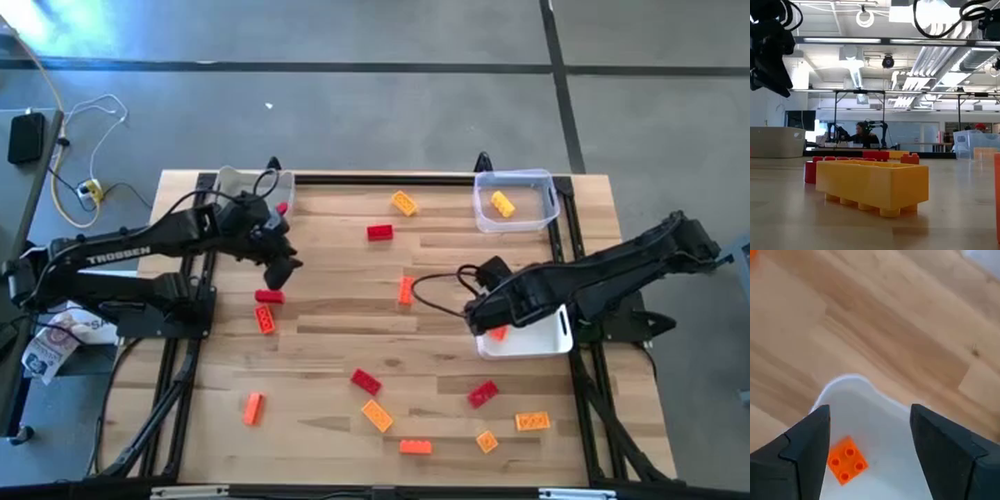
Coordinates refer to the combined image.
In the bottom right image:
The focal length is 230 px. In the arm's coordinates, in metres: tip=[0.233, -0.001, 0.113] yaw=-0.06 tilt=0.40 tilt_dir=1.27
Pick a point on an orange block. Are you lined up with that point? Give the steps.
Orange block: pixel (847, 459)
Where the gripper would land: (849, 397)
Gap right in the image ~ -0.004 m
Gap up in the image ~ -0.055 m
Image right, in the arm's axes = (cos(yaw), sin(yaw)) = (cos(-0.06), sin(-0.06)) = (0.998, -0.060)
Image up, in the arm's axes = (-sin(yaw), cos(yaw)) = (0.060, 0.998)
Move = gap right * image right + gap up * image up = -0.004 * (0.998, -0.060) + (-0.055) * (0.060, 0.998) = (-0.007, -0.055) m
New position = tip + move = (0.233, -0.001) + (-0.007, -0.055) = (0.226, -0.056) m
Distance to move = sqrt((-0.007)**2 + (-0.055)**2) = 0.055 m
Lined up (within 0.02 m)? 0.055 >= 0.02, so no
